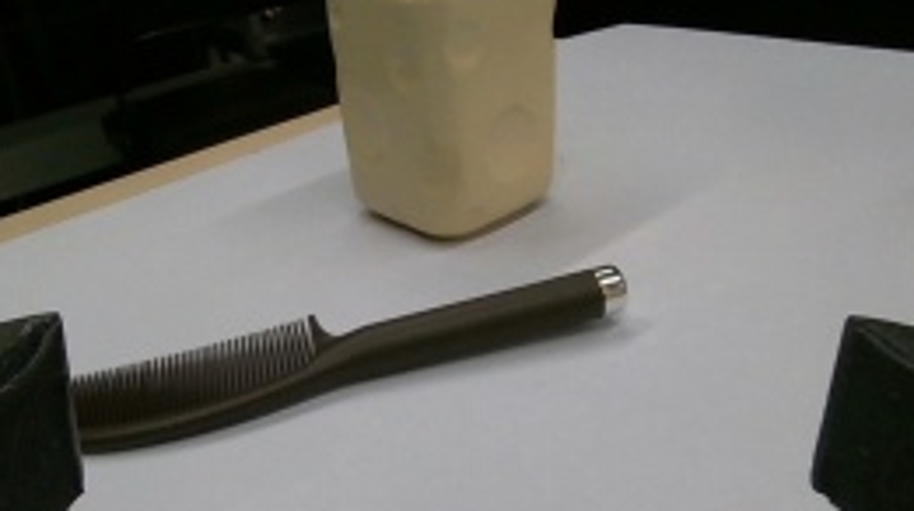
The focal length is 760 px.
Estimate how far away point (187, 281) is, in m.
0.35
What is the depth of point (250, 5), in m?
1.19
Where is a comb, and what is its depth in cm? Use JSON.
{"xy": [152, 400], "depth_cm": 26.7}
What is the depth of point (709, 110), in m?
0.48
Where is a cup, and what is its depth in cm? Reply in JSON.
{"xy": [439, 22], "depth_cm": 29.8}
